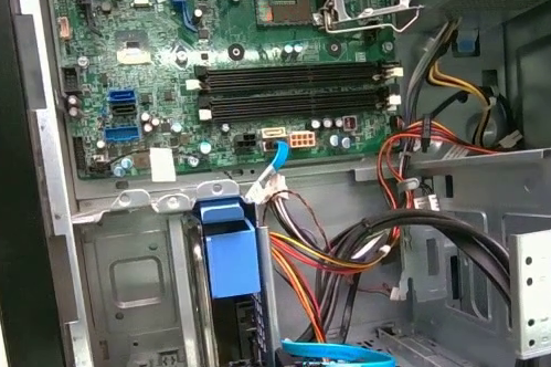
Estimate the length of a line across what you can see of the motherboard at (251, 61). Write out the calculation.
Physical size ≈ 24.5 cm
Endpoints: (60, 67), (393, 57)
Size in the image = √((393 - 60)² + (67 - 57)²) = 333 px
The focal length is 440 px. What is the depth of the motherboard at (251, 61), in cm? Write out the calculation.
Distance = focal length × physical size / size in the image = 440 × 24.5 / 333 = 32.4 cm
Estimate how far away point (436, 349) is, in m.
0.328
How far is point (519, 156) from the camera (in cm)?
23.0
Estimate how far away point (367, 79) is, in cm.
33.2
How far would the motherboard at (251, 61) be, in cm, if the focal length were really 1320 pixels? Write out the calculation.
Distance = focal length × physical size / size in the image = 1320 × 24.5 / 333 = 97.1 cm
